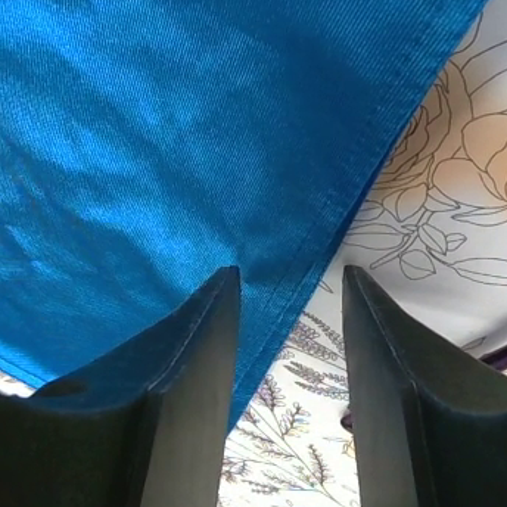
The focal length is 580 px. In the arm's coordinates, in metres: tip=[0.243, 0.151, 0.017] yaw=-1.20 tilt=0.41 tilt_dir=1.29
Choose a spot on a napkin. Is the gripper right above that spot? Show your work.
Napkin: pixel (126, 70)
Spot straight below the gripper: (296, 267)
Offset right in the picture ≈ -0.042 m
Offset up in the picture ≈ 0.050 m
Picture right, in the arm's axes = (cos(yaw), sin(yaw)) = (cos(-1.20), sin(-1.20)) = (0.362, -0.932)
Picture up, in the arm's axes = (-sin(yaw), cos(yaw)) = (0.932, 0.362)
Move = offset right × picture right + offset up × picture up = -0.042 × (0.362, -0.932) + 0.050 × (0.932, 0.362) = (0.031, 0.057) m
New position = tip + move = (0.243, 0.151) + (0.031, 0.057) = (0.274, 0.208) m
Length of the move = √(0.031² + 0.057²) = 0.065 m
Lined up (within 0.02 m)? 0.065 ≥ 0.02, so no
